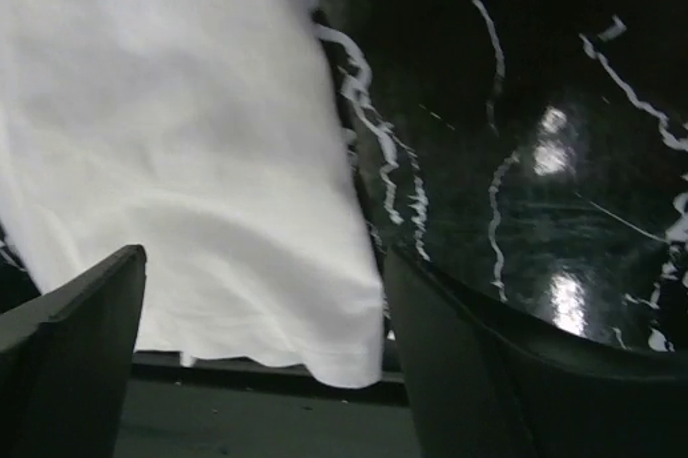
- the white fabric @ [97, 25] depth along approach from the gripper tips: 98 millimetres
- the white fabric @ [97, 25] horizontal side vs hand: Left
